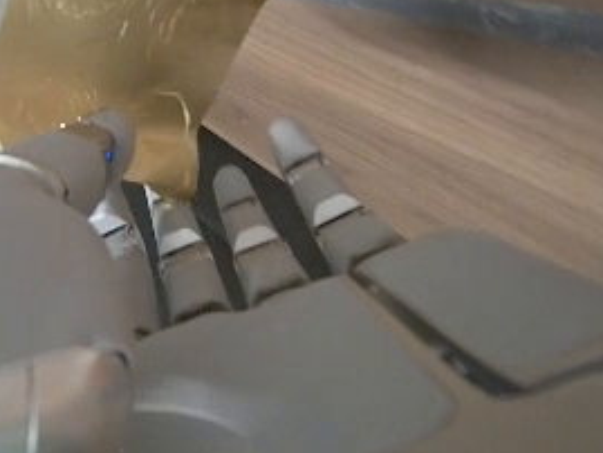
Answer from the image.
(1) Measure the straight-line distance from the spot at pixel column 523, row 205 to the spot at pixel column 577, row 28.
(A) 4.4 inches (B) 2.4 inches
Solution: (A) 4.4 inches
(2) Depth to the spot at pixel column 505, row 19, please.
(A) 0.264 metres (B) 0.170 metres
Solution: (A) 0.264 metres
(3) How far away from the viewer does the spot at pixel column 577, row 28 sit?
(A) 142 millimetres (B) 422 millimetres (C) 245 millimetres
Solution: (C) 245 millimetres
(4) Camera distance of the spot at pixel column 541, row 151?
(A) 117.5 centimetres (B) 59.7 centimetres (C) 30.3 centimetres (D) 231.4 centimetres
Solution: (C) 30.3 centimetres
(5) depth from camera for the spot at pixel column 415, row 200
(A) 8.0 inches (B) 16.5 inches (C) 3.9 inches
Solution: (B) 16.5 inches
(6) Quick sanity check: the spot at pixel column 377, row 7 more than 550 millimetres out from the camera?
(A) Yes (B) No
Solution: (B) No
